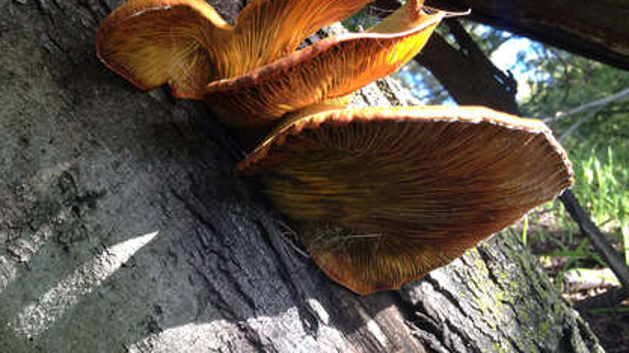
[INFO] Euclidean distance the mushroom located at 332,148 to the mushroom cap located at 403,184 (centimetres): 3.6
[INFO] sensor-to-mushroom located at 332,148 distance (centimetres): 31.8
[INFO] range to the mushroom cap located at 403,184 (centimetres): 33.1
[INFO] estimated depth of the spot at 462,190 (centimetres): 32.9
[INFO] the spot at 239,323 camera depth (centimetres): 31.8
